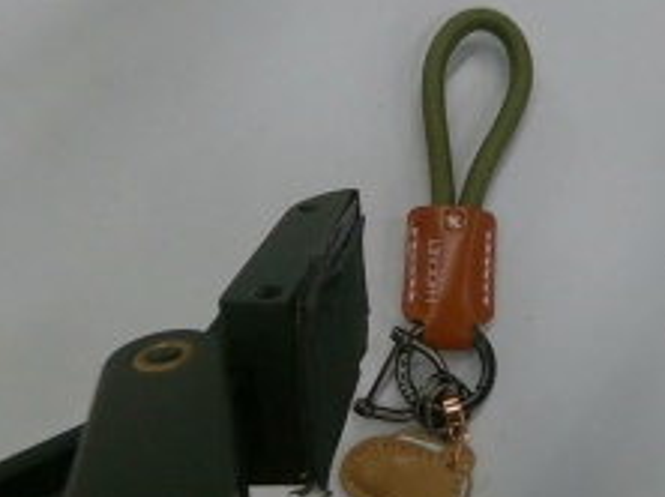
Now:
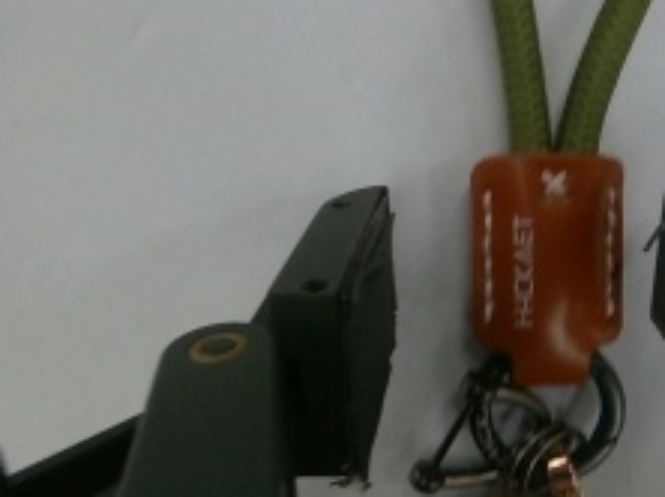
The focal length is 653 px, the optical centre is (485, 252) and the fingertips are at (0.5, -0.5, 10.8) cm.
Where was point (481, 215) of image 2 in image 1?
[411, 240]
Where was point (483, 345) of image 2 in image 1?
[407, 317]
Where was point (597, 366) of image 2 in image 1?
[477, 338]
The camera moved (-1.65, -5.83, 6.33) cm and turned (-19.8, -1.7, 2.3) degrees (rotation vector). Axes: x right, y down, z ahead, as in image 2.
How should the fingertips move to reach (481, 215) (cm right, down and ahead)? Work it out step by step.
In image 1: (411, 240)
Lens distortion: small
Corrected for the turn = (411, 240) rotated by (19.8, 1.7, -2.3) degrees = (421, 7)
Shift in y = 7 - 215 = -208 px
Pixels from centre = 7 - 252 = -245 px
Depth = (focal length · move down - pixels from centre · move ahead) / shift = (653 · (-5.83) - (-245) · 6.33) / (-208) = (-3806.99 - (-1550.85)) / (-208) = -2256.14 / (-208) = 10.8 cm
Right of the camera = (x - centre x) · depth / focal length = (481 - 485) · 10.8 / 653 = -0.1 cm
Down from the camera = (y - centre y) · depth / focal length = (215 - 252) · 10.8 / 653 = -0.6 cm
Offset = (right, down, depth) - fingertips = (-0.1, -0.6, 10.8) - (0.5, -0.5, 10.8) = (-0.6, -0.1, 0.0) cm
Between the fingers? yes
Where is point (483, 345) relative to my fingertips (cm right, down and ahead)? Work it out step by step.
In image 1: (407, 317)
Lens distortion: small
Corrected for the turn = (407, 317) rotated by (19.8, 1.7, -2.3) degrees = (423, 91)
Shift in y = 91 - 345 = -254 px
Pixels from centre = 91 - 252 = -161 px
Depth = (focal length · move down - pixels from centre · move ahead) / shift = (653 · (-5.83) - (-161) · 6.33) / (-254) = (-3806.99 - (-1019.13)) / (-254) = -2787.86 / (-254) = 11.0 cm
Right of the camera = (x - centre x) · depth / focal length = (483 - 485) · 11.0 / 653 = 0.0 cm
Down from the camera = (y - centre y) · depth / focal length = (345 - 252) · 11.0 / 653 = 1.6 cm
Offset = (right, down, depth) - fingertips = (0.0, 1.6, 11.0) - (0.5, -0.5, 10.8) = (-0.5, 2.1, 0.2) cm
Between the fingers? no
